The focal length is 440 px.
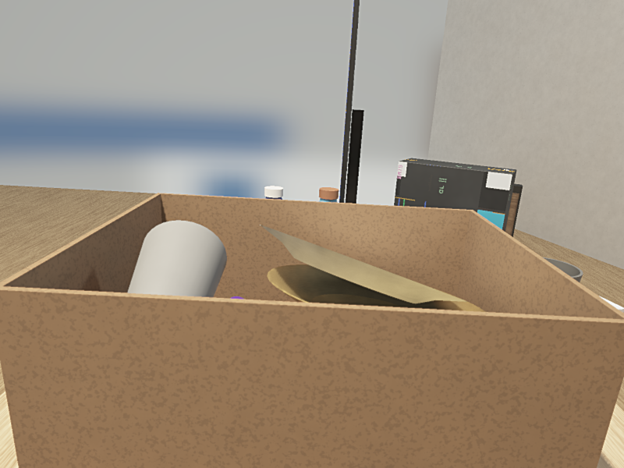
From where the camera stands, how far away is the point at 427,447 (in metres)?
0.30

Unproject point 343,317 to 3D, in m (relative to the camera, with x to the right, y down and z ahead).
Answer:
(0.020, 0.052, 0.271)

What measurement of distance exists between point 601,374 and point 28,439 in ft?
1.25

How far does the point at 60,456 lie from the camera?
30.4 centimetres

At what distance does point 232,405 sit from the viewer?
0.953 ft

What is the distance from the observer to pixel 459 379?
28.3 centimetres

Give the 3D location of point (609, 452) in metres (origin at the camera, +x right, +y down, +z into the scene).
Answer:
(0.271, 0.198, 0.400)

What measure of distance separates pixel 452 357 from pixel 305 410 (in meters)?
0.10

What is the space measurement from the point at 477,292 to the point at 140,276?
14.76 inches

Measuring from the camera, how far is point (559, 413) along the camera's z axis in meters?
0.29

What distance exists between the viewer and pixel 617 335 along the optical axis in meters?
0.27

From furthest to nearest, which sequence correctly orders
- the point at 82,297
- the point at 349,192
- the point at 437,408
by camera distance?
the point at 349,192 > the point at 437,408 > the point at 82,297

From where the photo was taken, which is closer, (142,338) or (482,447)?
(142,338)

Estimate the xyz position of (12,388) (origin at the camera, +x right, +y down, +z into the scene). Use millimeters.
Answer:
(-196, 101, 288)

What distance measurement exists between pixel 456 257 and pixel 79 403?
1.476 feet

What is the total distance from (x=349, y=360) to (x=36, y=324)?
0.650 feet

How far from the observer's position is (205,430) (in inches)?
11.67

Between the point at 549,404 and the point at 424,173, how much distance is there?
0.43m

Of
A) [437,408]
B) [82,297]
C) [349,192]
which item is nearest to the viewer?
[82,297]

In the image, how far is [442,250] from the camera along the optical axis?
1.866 ft

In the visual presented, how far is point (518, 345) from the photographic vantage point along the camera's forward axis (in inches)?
10.85

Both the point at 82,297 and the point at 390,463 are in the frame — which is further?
the point at 390,463

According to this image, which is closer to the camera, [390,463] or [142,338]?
[142,338]
